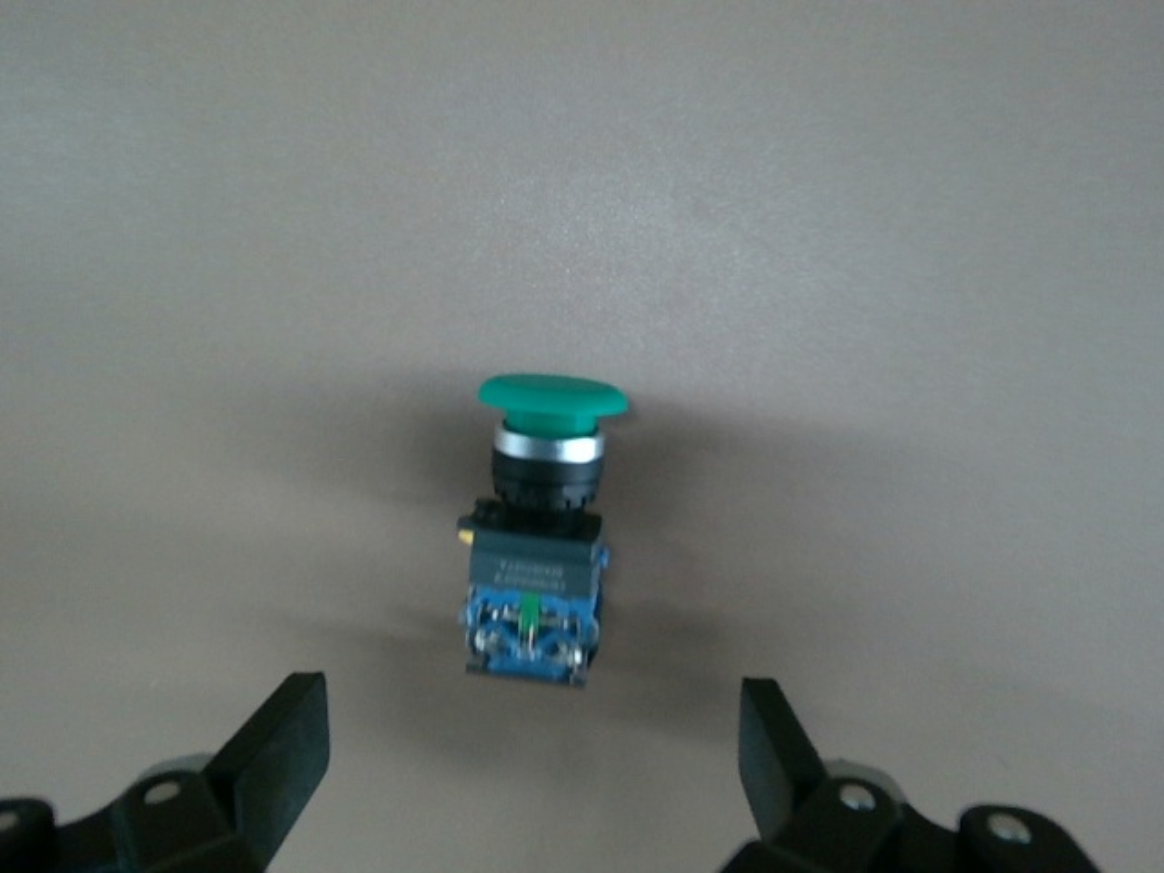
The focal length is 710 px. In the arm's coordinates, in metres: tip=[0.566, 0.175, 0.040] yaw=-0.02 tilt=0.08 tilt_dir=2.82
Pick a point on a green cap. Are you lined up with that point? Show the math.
Green cap: pixel (551, 408)
Where the gripper would land: (550, 660)
Gap right in the picture ≈ 0.003 m
Gap up in the picture ≈ 0.066 m
Picture right, in the arm's axes = (cos(yaw), sin(yaw)) = (cos(-0.02), sin(-0.02)) = (1.000, -0.020)
Picture up, in the arm's axes = (-sin(yaw), cos(yaw)) = (0.020, 1.000)
Move = gap right × picture right + gap up × picture up = 0.003 × (1.000, -0.020) + 0.066 × (0.020, 1.000) = (0.004, 0.066) m
New position = tip + move = (0.566, 0.175) + (0.004, 0.066) = (0.570, 0.241) m
Distance to move = √(0.004² + 0.066²) = 0.066 m
Lined up (within 0.02 m)? 0.066 ≥ 0.02, so no
